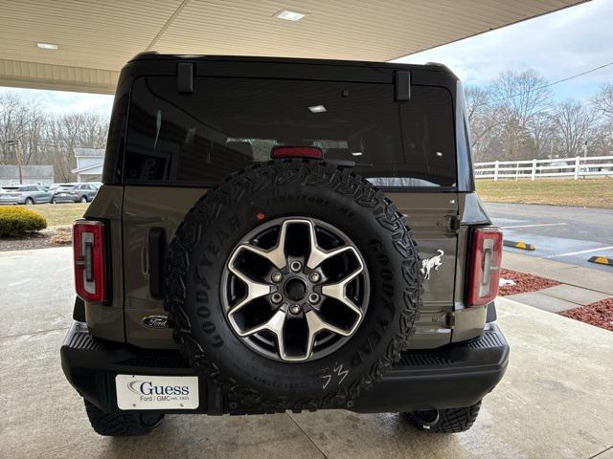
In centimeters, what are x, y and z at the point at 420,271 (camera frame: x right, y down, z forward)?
(45, 16, 164)

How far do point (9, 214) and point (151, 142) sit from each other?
436 inches

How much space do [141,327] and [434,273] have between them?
4.43 ft

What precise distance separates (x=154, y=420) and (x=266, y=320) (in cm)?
139

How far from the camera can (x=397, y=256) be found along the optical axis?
62.7 inches

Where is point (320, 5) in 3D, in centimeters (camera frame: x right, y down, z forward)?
(20, -316, 587)

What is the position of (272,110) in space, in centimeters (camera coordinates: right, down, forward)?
(-16, -55, 193)

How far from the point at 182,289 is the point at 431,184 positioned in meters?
1.21

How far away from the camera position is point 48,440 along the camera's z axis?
2424 millimetres

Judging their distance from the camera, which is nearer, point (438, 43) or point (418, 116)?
point (418, 116)

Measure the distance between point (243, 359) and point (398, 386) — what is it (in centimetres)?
71

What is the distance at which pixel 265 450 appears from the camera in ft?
7.66

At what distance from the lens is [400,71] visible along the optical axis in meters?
1.96

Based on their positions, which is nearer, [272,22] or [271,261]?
[271,261]

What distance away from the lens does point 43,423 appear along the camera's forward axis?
259 centimetres

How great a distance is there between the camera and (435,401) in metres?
1.87

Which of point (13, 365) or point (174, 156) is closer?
point (174, 156)

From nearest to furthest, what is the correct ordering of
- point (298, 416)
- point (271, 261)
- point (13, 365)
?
point (271, 261) < point (298, 416) < point (13, 365)

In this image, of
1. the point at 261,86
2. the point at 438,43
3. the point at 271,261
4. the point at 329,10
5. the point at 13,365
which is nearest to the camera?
the point at 271,261

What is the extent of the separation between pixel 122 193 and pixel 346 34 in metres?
6.43

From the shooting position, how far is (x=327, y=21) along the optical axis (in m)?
6.53

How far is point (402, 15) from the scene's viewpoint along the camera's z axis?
20.5 feet

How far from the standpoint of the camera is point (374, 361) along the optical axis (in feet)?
5.28
